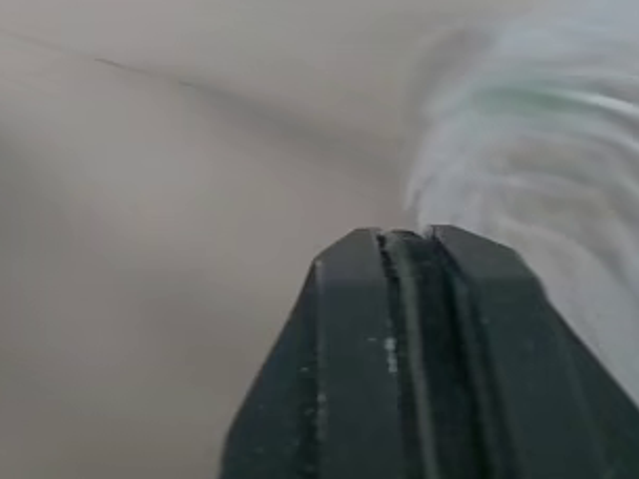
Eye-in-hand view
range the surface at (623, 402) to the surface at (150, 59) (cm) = 17.2
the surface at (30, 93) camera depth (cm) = 21.7
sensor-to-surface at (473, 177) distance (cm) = 12.2
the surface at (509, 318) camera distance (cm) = 7.0
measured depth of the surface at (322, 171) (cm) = 16.4
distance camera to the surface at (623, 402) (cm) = 6.6
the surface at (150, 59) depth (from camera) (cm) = 21.2
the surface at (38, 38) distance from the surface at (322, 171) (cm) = 11.7
